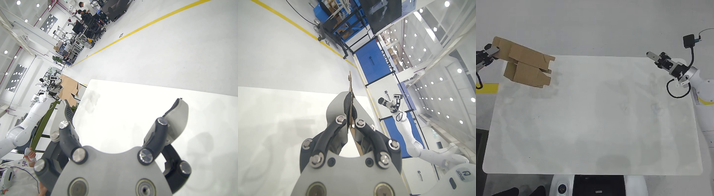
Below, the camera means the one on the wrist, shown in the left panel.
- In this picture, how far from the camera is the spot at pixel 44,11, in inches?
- 174 in
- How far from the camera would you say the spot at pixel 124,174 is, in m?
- 0.05 m
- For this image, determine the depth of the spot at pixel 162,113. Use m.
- 0.27 m
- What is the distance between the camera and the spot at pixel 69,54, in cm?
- 474 cm
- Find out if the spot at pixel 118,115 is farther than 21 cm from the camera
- yes
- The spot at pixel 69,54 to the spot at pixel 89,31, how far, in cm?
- 178 cm
